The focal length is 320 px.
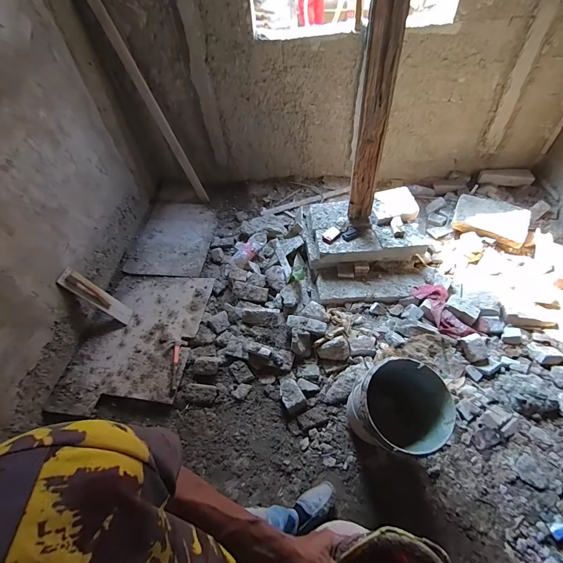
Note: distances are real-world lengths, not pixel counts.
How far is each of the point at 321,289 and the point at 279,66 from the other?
49.57 inches

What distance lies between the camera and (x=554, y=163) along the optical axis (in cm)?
208.6

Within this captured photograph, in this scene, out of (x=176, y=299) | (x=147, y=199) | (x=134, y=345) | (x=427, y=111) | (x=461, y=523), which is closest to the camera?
(x=461, y=523)

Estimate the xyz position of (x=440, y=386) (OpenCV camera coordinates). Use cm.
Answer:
(55.5, 36.8, 110.3)

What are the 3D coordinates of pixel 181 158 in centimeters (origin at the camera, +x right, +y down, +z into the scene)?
(-68.1, -84.3, 215.4)

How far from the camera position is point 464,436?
1.290m

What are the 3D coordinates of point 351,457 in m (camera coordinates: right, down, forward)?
(0.279, 0.704, 1.260)

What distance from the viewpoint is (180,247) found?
2.007 meters

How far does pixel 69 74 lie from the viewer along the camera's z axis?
4.686 feet

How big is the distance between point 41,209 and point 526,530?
7.413ft

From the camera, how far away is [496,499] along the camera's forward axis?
1.164 metres

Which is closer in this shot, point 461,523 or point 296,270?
point 461,523

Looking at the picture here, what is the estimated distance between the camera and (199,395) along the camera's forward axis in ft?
4.730

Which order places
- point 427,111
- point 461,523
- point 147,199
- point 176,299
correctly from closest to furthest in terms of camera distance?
point 461,523 < point 176,299 < point 427,111 < point 147,199

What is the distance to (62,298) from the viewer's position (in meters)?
1.489

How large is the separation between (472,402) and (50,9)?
2.503m

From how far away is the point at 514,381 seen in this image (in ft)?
4.596

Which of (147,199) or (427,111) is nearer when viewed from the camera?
(427,111)

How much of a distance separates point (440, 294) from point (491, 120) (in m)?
1.215

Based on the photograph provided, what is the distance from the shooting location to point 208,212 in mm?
2237

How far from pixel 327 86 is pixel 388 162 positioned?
66.7 cm

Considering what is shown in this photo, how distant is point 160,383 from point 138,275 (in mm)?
744

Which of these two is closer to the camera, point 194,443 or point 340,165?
point 194,443
